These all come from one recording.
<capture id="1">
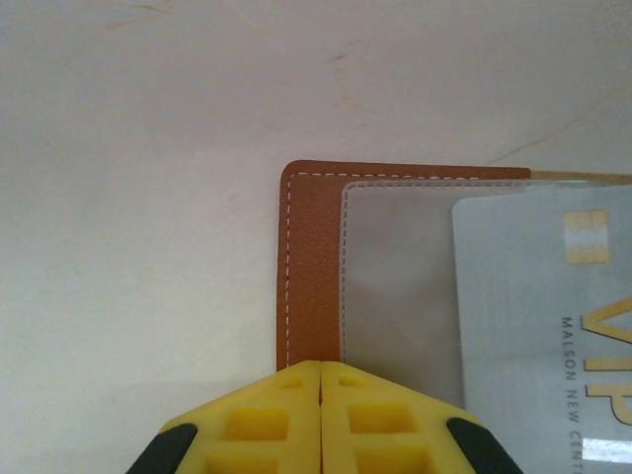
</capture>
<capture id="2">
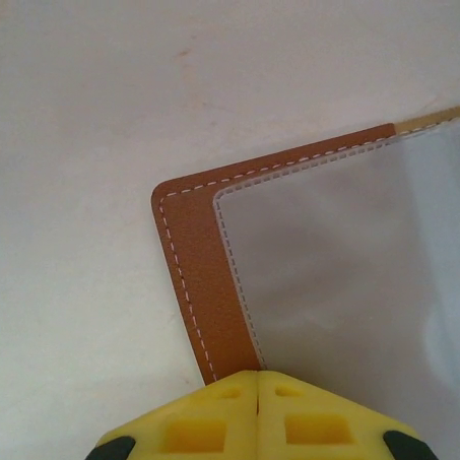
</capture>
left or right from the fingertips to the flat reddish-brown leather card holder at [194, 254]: Left.
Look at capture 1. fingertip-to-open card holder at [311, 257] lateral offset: 0.003 meters left.
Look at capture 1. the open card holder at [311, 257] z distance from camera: 0.095 meters.
